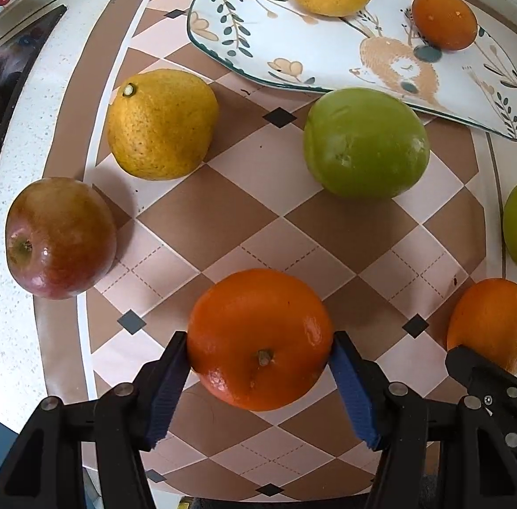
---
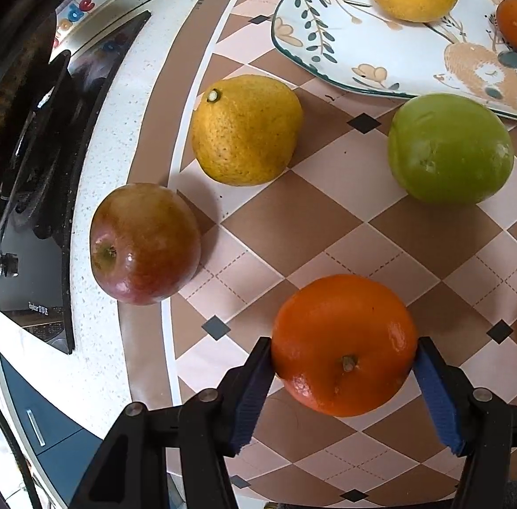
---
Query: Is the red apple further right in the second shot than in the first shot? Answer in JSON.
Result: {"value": "yes"}
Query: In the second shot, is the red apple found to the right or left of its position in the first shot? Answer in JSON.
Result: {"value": "right"}
